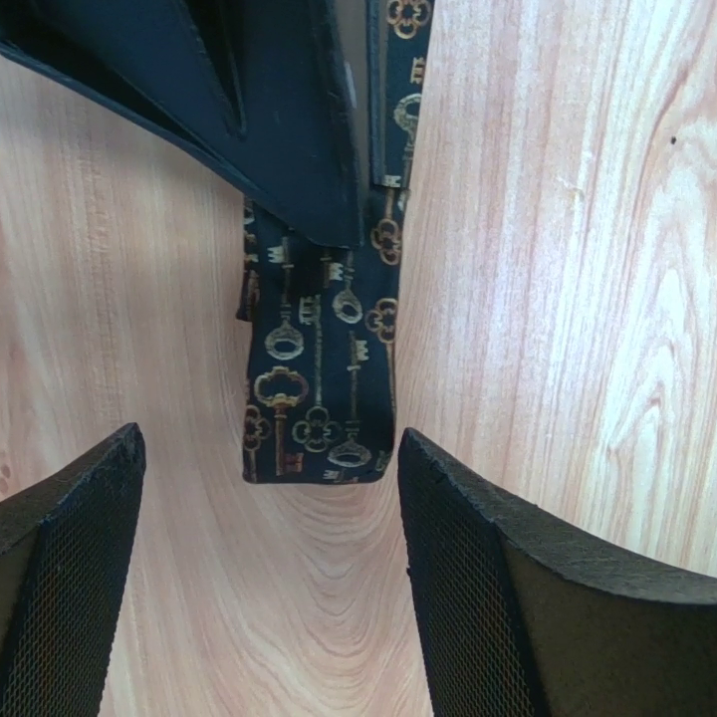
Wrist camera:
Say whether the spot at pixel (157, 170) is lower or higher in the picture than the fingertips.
In the picture, the spot at pixel (157, 170) appears higher than the fingertips.

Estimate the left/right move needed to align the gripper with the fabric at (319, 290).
About 0.011 m right.

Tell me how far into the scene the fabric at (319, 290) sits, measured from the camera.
I'd say 0.149 m.

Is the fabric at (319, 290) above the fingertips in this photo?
Yes.

